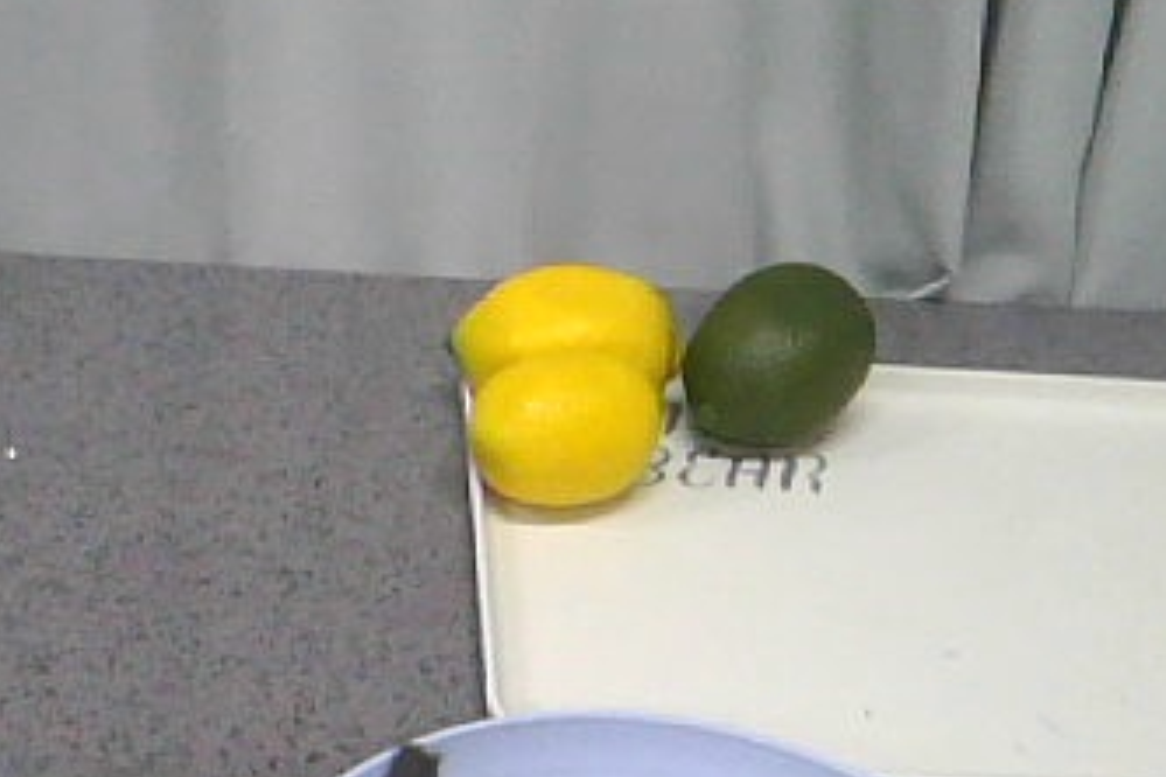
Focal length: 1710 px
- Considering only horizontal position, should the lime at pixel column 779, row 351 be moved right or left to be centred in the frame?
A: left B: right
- A: left
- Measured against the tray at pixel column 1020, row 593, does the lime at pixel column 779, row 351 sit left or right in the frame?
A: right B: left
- B: left
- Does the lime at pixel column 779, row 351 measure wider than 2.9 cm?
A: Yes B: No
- A: Yes
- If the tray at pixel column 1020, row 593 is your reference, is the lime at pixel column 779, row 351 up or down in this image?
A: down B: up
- B: up
